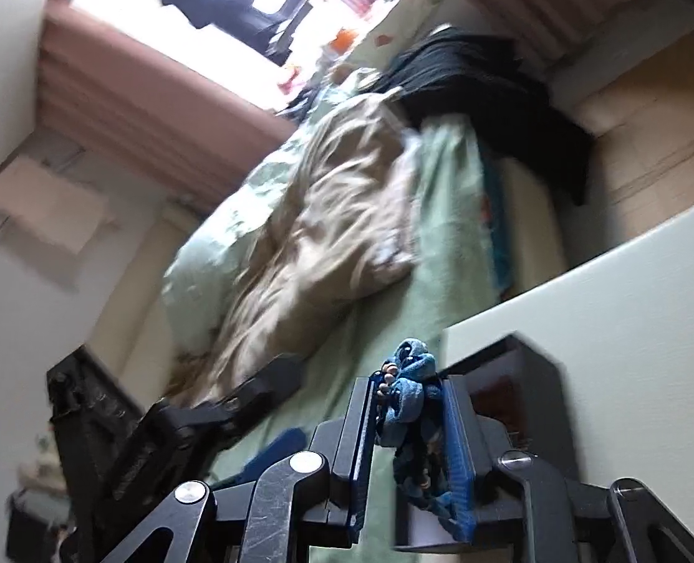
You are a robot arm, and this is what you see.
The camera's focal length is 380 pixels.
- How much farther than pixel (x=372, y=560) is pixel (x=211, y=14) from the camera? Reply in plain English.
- Looks like 140.9 centimetres.
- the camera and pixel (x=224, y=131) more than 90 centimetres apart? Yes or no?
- Yes
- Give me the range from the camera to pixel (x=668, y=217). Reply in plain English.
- I'd estimate 57.8 centimetres.
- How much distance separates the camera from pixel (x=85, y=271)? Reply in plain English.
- I'd say 201.4 centimetres.
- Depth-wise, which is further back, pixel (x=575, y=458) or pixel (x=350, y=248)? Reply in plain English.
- Pixel (x=350, y=248) is farther.
